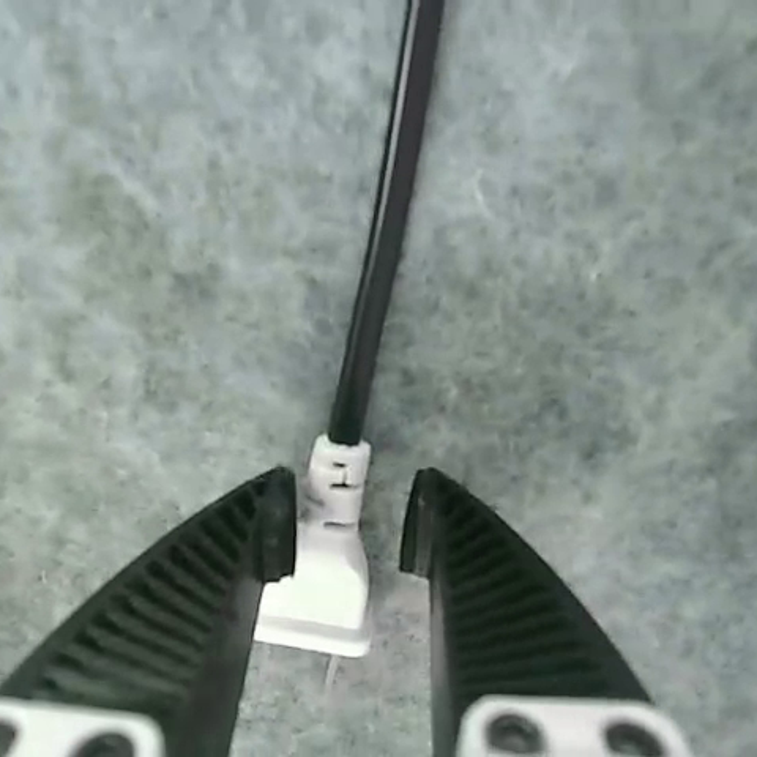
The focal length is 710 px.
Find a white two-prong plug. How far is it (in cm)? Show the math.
Location: (316, 611)
Opposite edges: (310, 649), (348, 446)
Span in pixels = √((348 - 310)² + (649 - 446)²) = 207 px
Actual span ≈ 4.2 cm
Depth = focal length · actual span / span in pixels = 710 · 4.2 / 207 = 14.4 cm
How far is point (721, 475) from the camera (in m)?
0.146
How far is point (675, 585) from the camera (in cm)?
15.1
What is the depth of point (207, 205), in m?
0.129
